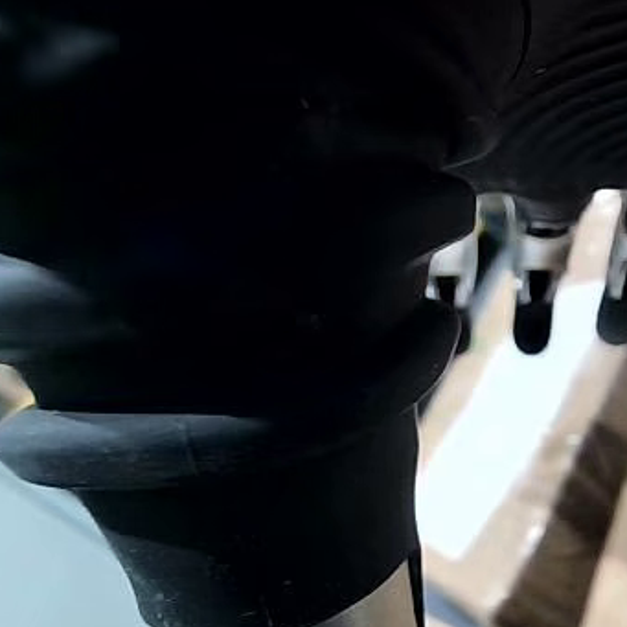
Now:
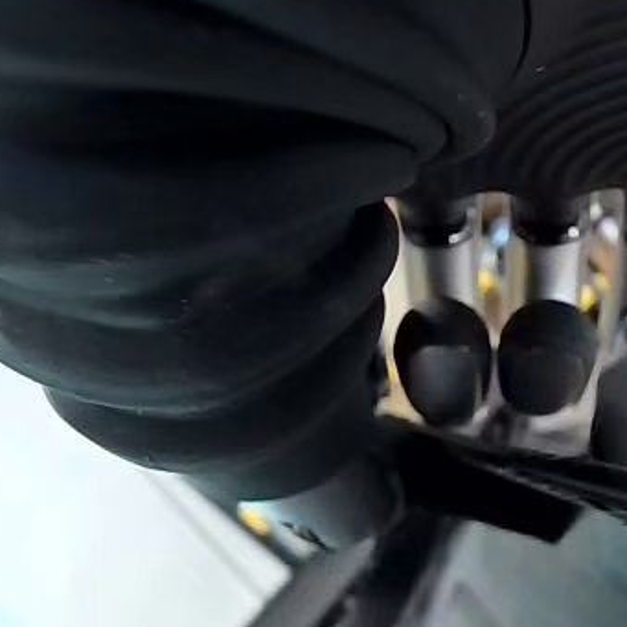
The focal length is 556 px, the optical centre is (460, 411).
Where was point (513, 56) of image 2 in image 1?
on the gripper
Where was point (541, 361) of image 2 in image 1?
moved
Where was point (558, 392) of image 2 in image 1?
moved
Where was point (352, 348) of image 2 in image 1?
on the gripper
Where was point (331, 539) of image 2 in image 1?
on the gripper
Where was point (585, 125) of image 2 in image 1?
on the gripper
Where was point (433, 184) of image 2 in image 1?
on the gripper
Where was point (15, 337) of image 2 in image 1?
on the gripper
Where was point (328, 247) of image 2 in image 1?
on the gripper
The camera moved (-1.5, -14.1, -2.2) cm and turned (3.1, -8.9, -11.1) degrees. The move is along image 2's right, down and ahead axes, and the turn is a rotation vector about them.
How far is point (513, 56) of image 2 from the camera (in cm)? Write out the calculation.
Same point in image 1: it moves with the camera, so can't triangulate
Estimated depth ~ 5.6 cm
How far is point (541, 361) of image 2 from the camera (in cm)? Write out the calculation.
Same point in image 1: it moved, so can't triangulate
Estimated depth ~ 11.5 cm
